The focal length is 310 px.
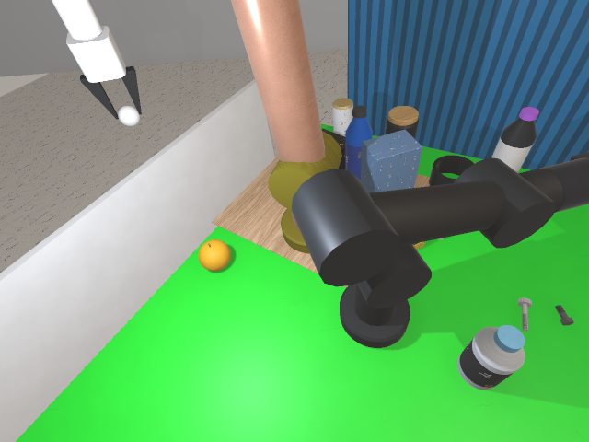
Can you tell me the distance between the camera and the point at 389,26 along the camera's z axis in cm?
93.2

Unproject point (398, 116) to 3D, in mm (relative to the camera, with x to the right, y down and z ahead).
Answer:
(247, -247, 744)

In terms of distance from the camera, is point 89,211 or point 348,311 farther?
point 89,211

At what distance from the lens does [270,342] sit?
55.3 centimetres

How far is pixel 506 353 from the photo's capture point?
0.392 meters

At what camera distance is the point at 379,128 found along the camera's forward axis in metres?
1.192

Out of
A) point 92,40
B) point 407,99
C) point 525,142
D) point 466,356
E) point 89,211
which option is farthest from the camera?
point 407,99

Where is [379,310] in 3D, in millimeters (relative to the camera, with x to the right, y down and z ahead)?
(128, 134, 471)

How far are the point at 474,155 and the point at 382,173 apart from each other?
636 mm

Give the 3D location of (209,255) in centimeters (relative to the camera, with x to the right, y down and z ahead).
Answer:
(-16.9, 6.9, 62.5)

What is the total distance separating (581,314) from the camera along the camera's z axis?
1.704 feet

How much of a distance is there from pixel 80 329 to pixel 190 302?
14.16 inches

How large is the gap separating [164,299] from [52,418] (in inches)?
9.57

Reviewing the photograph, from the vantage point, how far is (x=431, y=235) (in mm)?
371

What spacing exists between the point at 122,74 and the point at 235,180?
0.552 metres

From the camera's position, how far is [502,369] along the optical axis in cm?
39.9

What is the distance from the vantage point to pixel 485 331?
16.68 inches

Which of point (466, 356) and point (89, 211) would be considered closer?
point (466, 356)

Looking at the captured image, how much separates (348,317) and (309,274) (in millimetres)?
132

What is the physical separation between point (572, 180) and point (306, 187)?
1.239 ft

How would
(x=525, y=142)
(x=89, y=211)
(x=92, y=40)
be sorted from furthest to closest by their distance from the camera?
1. (x=89, y=211)
2. (x=525, y=142)
3. (x=92, y=40)

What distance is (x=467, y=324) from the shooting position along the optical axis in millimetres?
531
